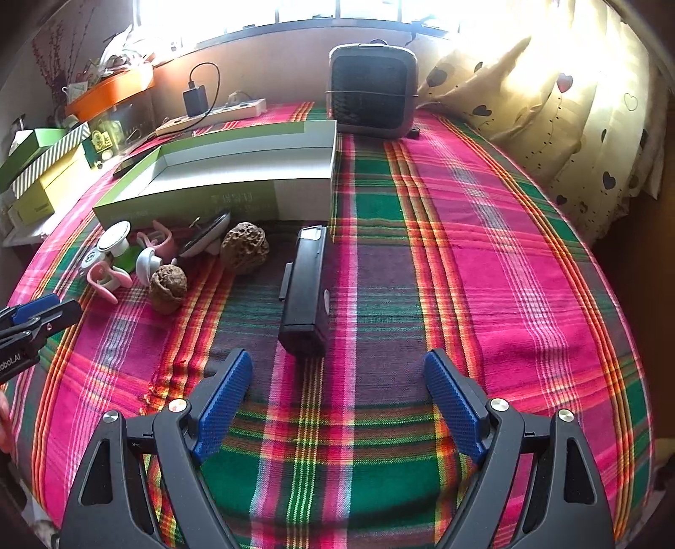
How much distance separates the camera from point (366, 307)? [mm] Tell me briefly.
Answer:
The distance from the camera to point (366, 307) is 140 mm.
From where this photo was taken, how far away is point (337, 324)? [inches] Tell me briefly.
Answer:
In this image, the depth of point (337, 324) is roughly 5.3 in.
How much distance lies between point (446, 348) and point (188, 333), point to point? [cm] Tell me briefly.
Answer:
The straight-line distance between point (446, 348) and point (188, 333) is 14.0 cm.
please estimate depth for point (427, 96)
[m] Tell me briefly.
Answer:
In this image, the depth of point (427, 96) is roughly 0.428 m.
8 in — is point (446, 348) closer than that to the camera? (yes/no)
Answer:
yes
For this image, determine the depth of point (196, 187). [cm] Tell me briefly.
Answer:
Point (196, 187) lies at roughly 15.9 cm from the camera.
